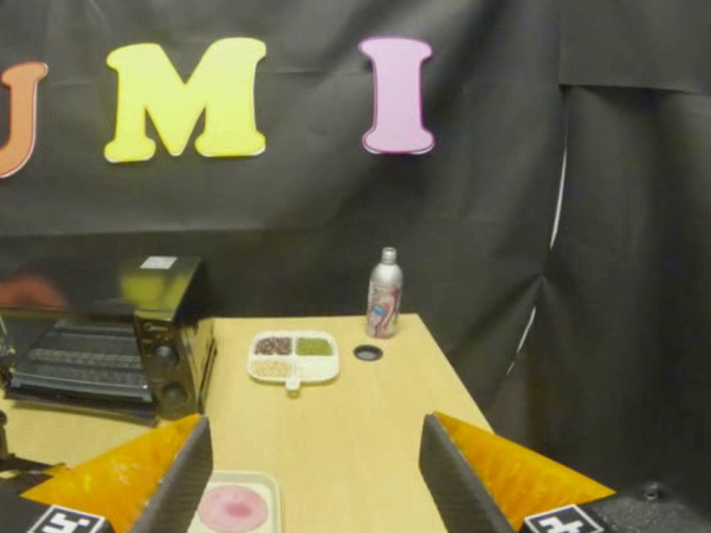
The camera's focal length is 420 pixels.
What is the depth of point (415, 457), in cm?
49.1
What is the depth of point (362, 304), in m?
1.009
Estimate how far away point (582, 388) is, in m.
0.851
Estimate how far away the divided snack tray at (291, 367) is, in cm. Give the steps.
Real size ≈ 15.8 cm
Opposite edges: (248, 362), (338, 362)
Size in pixels = 338 - 248 = 90 px
Depth = focal length * real size / size in pixels = 420 * 15.8 / 90 = 73.7 cm
